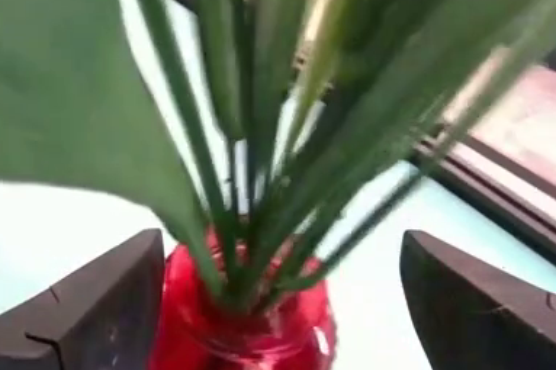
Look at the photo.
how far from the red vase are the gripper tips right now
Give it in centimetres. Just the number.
2.7
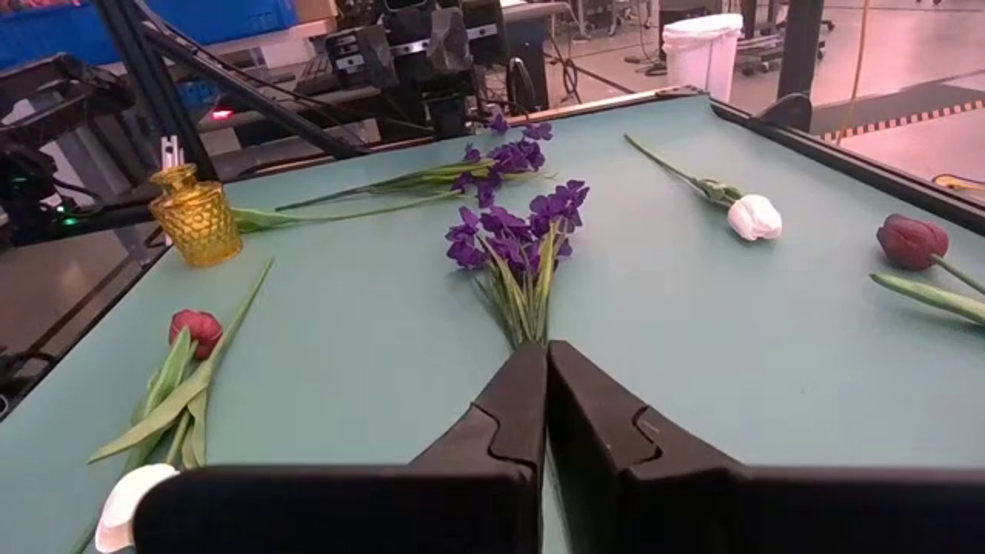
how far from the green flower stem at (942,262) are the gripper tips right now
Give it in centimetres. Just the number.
36.0
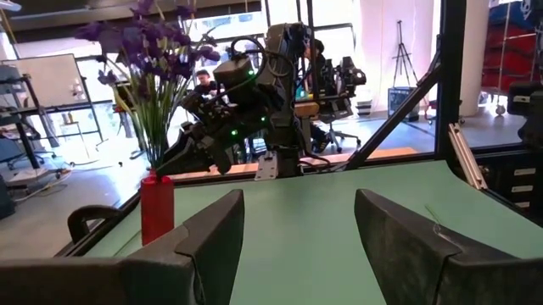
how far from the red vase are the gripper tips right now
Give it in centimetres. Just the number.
37.1
